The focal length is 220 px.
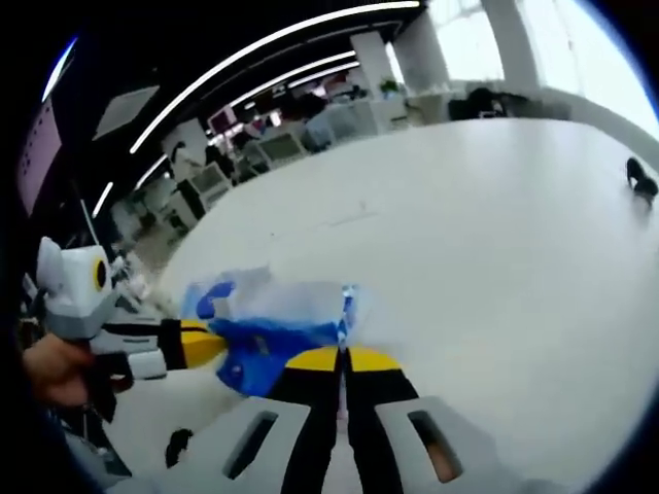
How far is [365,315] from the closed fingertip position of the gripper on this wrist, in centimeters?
11.4

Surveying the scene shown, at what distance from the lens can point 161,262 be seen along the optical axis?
286.7cm

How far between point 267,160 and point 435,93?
237.9 centimetres

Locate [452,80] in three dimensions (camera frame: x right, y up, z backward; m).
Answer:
(2.060, 3.115, -2.671)

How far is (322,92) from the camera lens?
4517 millimetres

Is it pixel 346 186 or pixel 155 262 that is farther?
pixel 155 262

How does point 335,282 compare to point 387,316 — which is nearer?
point 387,316

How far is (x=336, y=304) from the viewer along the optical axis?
0.264 meters

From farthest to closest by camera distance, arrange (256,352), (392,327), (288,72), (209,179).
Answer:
(288,72)
(209,179)
(392,327)
(256,352)

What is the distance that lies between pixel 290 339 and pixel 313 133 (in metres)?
1.975

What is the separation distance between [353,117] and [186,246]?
1642mm

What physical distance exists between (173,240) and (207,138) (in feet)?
8.661

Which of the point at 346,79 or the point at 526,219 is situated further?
the point at 346,79

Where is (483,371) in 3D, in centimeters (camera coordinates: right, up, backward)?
(13.0, -10.9, -14.4)

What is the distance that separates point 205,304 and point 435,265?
37.9 cm

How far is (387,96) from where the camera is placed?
2603mm

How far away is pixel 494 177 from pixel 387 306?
35.8 cm

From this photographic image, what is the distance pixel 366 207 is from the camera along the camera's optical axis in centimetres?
41.0

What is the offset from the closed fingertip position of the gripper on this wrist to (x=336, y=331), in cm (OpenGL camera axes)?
(-1.3, 0.8, 0.5)

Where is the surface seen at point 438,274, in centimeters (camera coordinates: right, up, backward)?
(11.8, -2.8, -24.3)

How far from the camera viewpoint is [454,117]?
1848mm

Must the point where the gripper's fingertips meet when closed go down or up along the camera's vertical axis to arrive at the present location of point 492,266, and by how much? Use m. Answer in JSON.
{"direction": "up", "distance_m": 0.037}

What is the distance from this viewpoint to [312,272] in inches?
12.77

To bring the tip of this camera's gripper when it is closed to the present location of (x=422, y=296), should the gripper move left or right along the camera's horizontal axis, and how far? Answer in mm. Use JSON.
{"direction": "right", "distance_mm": 82}

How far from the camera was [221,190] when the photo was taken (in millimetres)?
2396

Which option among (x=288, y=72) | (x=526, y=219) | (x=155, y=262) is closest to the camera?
(x=526, y=219)

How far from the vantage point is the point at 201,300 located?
34.9cm
